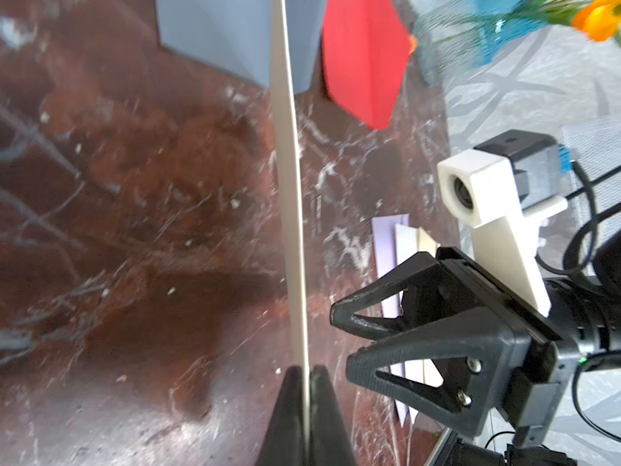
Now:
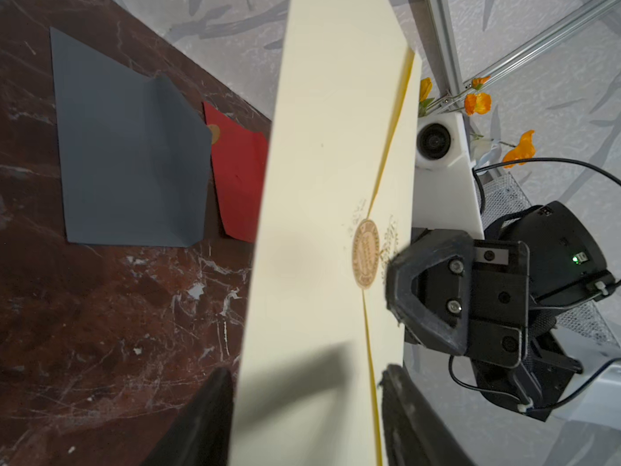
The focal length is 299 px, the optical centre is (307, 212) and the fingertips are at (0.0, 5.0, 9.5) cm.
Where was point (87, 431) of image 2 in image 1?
[186, 276]
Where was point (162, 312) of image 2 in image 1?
[260, 167]
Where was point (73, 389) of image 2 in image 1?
[171, 228]
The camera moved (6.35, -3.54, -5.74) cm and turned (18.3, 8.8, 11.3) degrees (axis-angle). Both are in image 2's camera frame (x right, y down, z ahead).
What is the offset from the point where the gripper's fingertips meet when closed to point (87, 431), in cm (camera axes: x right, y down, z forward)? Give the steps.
Match in image 1: (186, 276)
Lens distortion: small
Corrected for the turn = (186, 276) rotated by (-18.3, -8.8, -11.3) degrees = (134, 433)
Parallax in x = 134 - 87 = 47 px
Pixels from centre = 134 - 307 = -173 px
Depth = (focal length * move right - pixels from centre * move ahead) / parallax = (299 * 6.35 - (-173) * (-5.74)) / 47 = (1898.65 - 993.02) / 47 = 905.63 / 47 = 19.3 cm
Right of the camera ~ -14.2 cm
Down from the camera ~ 13.3 cm
From the fingertips = (right, down, depth) - fingertips = (-14.2, 13.3, 19.3) - (0.0, 5.0, 9.5) = (-14.2, 8.3, 9.8) cm
Would the fingertips close on that exact spot? no
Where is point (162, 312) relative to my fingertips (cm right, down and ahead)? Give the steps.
Match in image 1: (260, 167)
Lens distortion: small
Corrected for the turn = (260, 167) rotated by (-18.3, -8.8, -11.3) degrees = (212, 278)
Parallax in x = 212 - 162 = 50 px
Pixels from centre = 212 - 307 = -95 px
Depth = (focal length * move right - pixels from centre * move ahead) / parallax = (299 * 6.35 - (-95) * (-5.74)) / 50 = (1898.65 - 545.3) / 50 = 1353.35 / 50 = 27.1 cm
Right of the camera ~ -13.2 cm
Down from the camera ~ 8.5 cm
From the fingertips = (right, down, depth) - fingertips = (-13.2, 8.5, 27.1) - (0.0, 5.0, 9.5) = (-13.2, 3.5, 17.6) cm
Would the fingertips close on that exact spot? no
